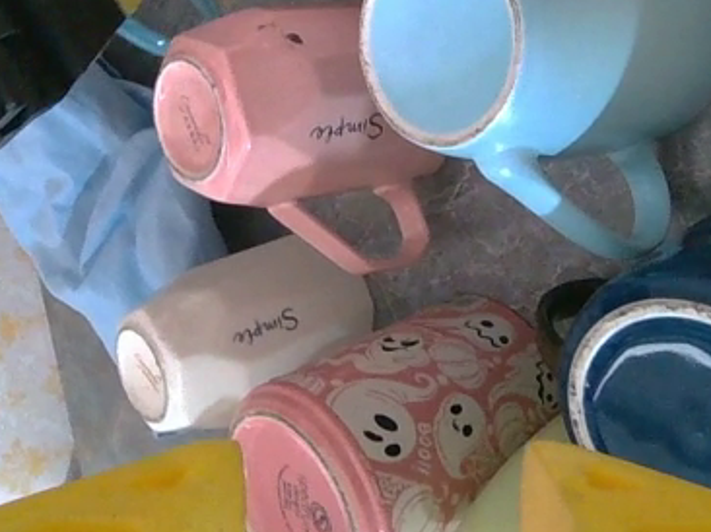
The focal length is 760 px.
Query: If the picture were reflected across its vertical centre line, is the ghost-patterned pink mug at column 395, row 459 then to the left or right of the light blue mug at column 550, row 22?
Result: right
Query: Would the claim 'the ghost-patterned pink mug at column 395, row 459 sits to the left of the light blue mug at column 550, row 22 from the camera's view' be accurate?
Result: yes
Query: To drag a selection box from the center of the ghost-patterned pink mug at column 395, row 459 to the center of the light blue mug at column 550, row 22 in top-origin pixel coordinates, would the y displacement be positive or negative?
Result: negative
